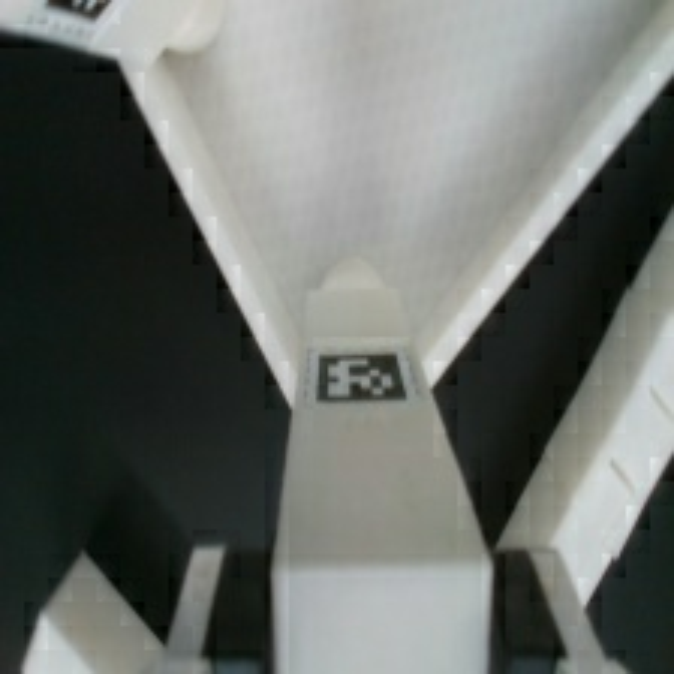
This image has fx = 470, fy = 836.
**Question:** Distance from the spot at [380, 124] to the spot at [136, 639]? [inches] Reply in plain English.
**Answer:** Measured in 3D, the distance from the spot at [136, 639] to the spot at [380, 124] is 6.8 inches.

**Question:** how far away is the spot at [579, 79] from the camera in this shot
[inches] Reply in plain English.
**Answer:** Measured from the camera, the spot at [579, 79] is 7.2 inches away.

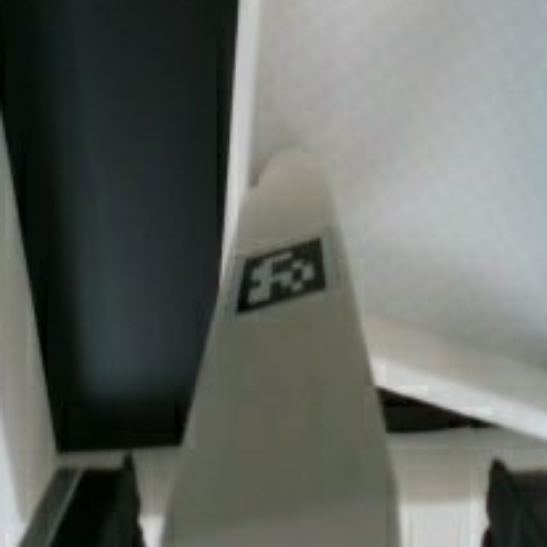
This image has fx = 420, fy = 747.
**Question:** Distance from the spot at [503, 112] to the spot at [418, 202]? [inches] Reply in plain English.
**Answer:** Measured in 3D, the distance from the spot at [418, 202] to the spot at [503, 112] is 1.5 inches.

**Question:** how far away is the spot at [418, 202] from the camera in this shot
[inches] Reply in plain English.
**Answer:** Measured from the camera, the spot at [418, 202] is 6.9 inches away.

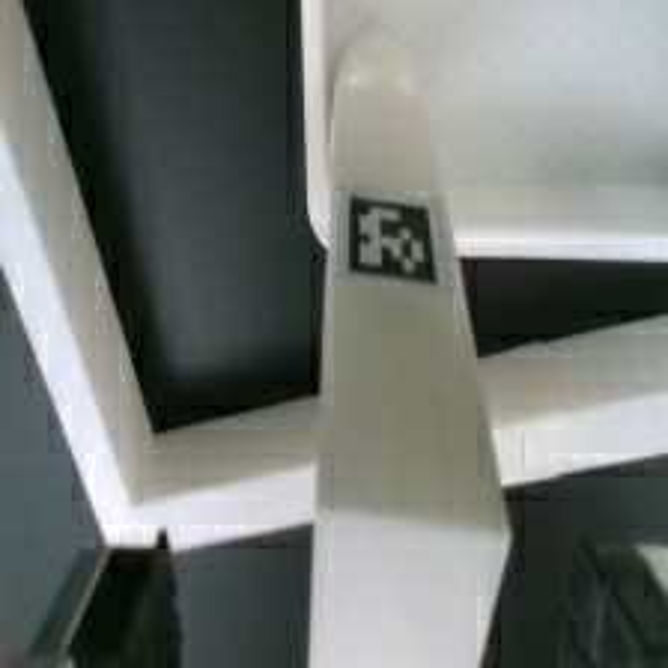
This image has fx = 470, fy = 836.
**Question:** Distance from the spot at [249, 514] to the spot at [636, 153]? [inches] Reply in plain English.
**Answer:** Measured in 3D, the distance from the spot at [636, 153] to the spot at [249, 514] is 7.6 inches.

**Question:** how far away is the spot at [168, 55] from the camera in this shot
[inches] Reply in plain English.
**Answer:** Measured from the camera, the spot at [168, 55] is 7.6 inches away.

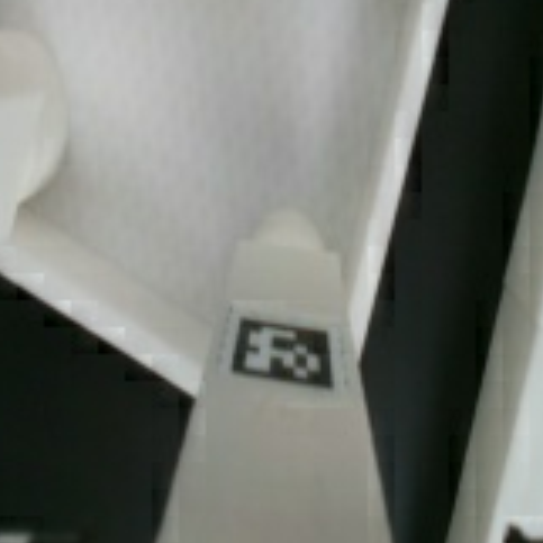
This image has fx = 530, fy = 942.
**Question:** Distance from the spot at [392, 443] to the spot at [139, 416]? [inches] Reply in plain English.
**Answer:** Measured in 3D, the distance from the spot at [139, 416] to the spot at [392, 443] is 4.0 inches.

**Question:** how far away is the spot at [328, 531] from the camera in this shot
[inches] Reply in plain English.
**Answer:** Measured from the camera, the spot at [328, 531] is 3.0 inches away.

